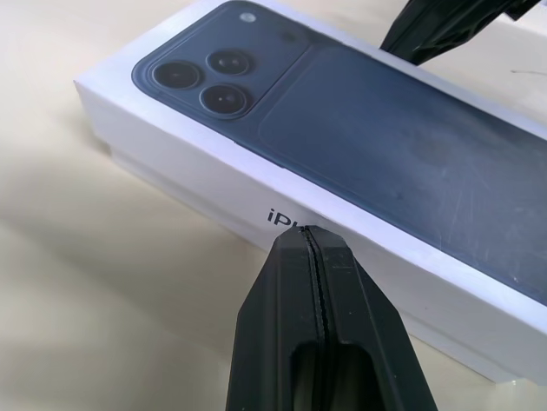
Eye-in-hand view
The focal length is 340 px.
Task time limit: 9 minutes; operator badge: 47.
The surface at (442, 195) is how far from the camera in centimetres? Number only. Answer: 10.4
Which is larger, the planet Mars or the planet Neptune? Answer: Neptune
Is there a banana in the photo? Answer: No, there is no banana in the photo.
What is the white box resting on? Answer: The white box is resting on a pale, cream-coloured surface.
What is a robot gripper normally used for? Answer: A robot gripper is normally used for grasping and holding objects.
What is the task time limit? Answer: The task time limit is 9 minutes.
